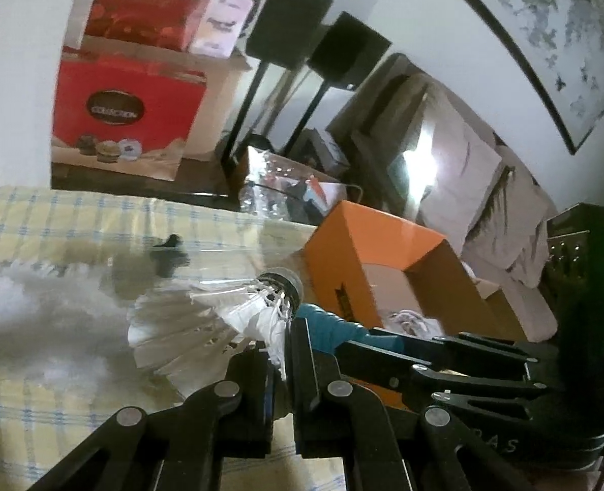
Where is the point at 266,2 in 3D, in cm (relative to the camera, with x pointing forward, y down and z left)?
(56.0, -55.9, 7.0)

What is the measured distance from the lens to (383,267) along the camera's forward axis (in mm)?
502

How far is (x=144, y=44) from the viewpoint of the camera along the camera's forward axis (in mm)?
457

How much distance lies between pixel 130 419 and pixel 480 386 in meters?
0.127

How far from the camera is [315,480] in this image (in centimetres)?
22.7

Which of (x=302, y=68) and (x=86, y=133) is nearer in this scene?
(x=86, y=133)

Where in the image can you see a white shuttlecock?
[212,321]

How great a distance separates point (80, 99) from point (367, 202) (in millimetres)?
774

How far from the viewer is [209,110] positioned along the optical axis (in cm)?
63.5

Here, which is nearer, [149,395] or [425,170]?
[149,395]

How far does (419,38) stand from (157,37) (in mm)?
948

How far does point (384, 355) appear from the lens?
0.144 metres

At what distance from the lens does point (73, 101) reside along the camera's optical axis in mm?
417

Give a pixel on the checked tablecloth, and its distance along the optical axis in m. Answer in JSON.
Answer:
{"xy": [80, 403], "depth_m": 0.174}

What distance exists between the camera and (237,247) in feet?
1.223

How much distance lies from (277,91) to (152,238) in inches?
35.31

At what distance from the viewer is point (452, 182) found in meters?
1.063

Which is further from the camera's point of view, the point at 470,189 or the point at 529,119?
the point at 529,119

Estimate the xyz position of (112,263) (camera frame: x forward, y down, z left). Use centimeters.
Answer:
(26.9, 1.7, 18.6)
